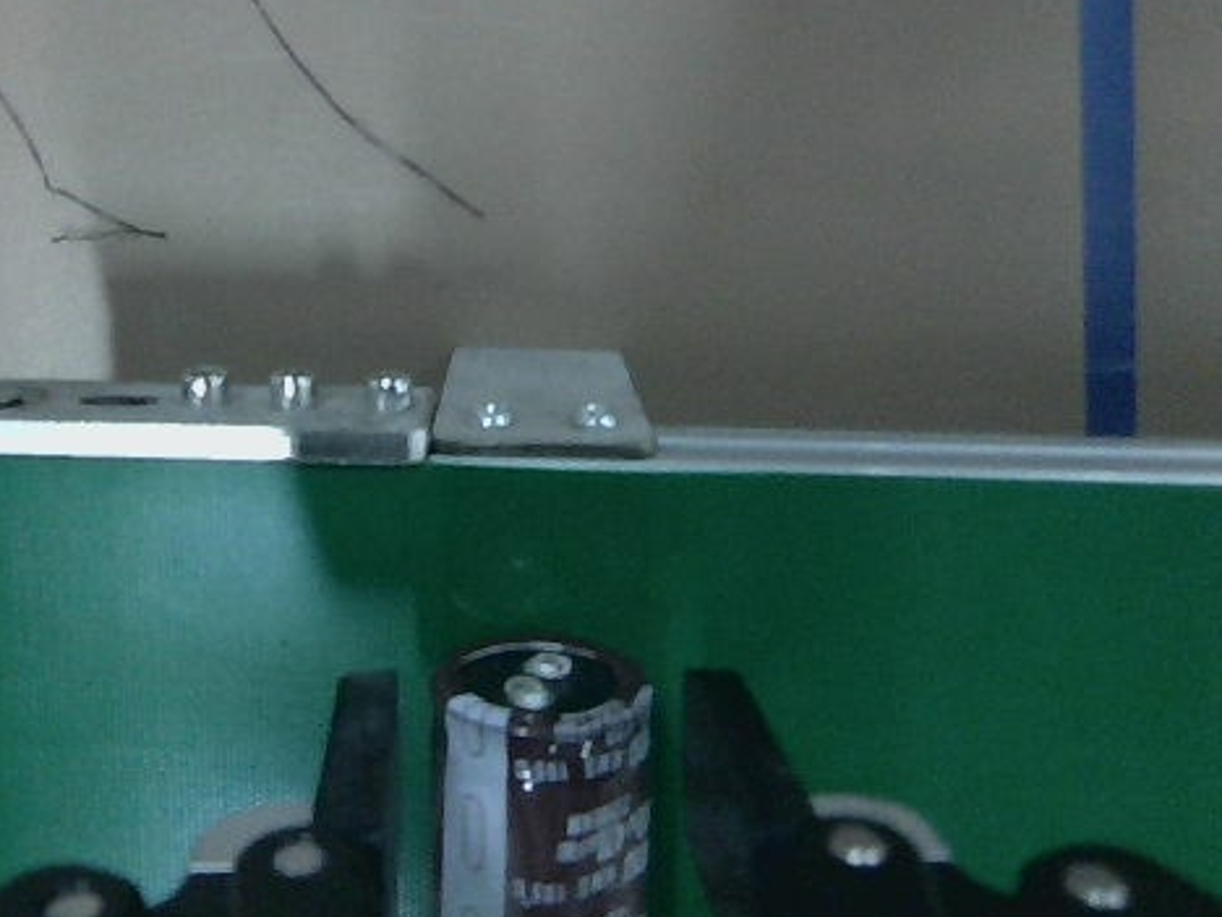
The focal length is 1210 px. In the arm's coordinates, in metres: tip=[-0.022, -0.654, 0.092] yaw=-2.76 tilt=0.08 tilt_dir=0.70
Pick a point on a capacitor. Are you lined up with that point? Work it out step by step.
Capacitor: pixel (547, 819)
Going straight down, the gripper lands at: (536, 743)
Offset right in the image ≈ 0.001 m
Offset up in the image ≈ -0.004 m
Image right, in the arm's axes = (cos(yaw), sin(yaw)) = (cos(-2.76), sin(-2.76)) = (-0.928, -0.372)
Image up, in the arm's axes = (-sin(yaw), cos(yaw)) = (0.372, -0.928)
Move = offset right × image right + offset up × image up = 0.001 × (-0.928, -0.372) + (-0.004) × (0.372, -0.928) = (-0.002, 0.003) m
Target = tip + move = (-0.022, -0.654) + (-0.002, 0.003) = (-0.024, -0.651) m
Length of the move = √((-0.002)² + 0.003²) = 0.004 m
Lined up (within 0.02 m)? 0.004 < 0.02, so yes
